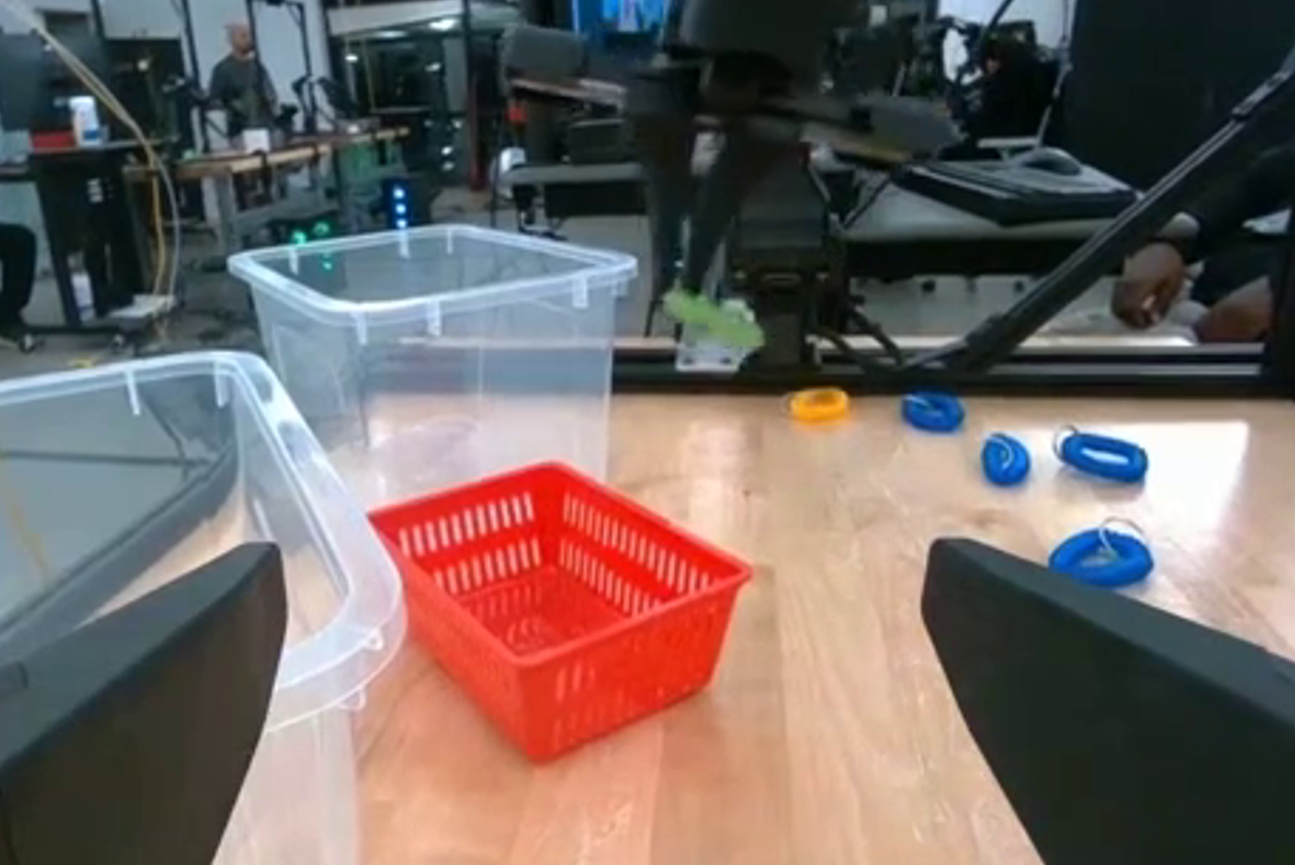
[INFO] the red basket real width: 123mm
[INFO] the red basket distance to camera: 446mm
